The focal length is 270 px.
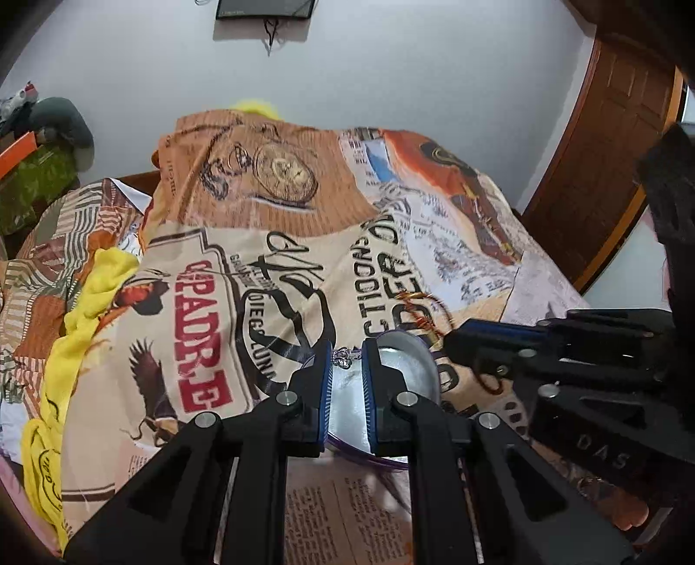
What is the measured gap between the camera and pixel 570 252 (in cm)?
139.9

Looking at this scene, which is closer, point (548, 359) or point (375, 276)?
point (548, 359)

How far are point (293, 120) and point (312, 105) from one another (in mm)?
113

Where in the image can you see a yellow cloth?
(87,322)

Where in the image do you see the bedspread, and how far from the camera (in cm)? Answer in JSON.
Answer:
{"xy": [243, 270], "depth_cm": 27.3}

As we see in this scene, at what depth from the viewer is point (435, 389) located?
0.547 ft

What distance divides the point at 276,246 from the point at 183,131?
0.883 feet

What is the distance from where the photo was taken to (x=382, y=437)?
0.07m

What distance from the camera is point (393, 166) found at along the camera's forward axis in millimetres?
588

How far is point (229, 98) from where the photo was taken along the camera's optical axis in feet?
2.94

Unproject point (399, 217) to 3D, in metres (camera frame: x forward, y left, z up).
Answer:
(0.337, -0.067, 0.081)

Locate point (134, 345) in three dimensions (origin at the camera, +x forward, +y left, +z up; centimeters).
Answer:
(14.8, 16.0, -4.9)

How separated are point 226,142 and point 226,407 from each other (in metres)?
0.39

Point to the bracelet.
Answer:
[426, 323]

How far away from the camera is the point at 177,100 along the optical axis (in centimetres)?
80.4

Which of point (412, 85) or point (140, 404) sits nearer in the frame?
point (140, 404)

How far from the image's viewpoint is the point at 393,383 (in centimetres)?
8.8

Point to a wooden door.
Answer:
(608,144)

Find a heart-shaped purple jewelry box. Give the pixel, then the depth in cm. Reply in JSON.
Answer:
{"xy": [421, 369], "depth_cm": 17.8}

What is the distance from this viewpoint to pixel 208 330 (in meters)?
0.18

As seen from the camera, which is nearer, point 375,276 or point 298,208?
point 375,276

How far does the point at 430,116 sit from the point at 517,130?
0.72m
